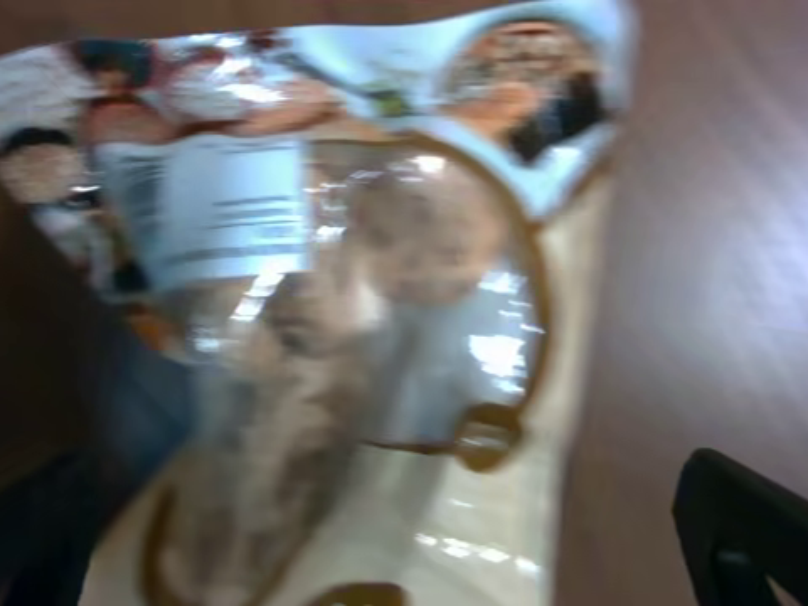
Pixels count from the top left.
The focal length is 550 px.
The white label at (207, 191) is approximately 1.8 inches in width.
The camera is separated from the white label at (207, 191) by 4.9 inches.
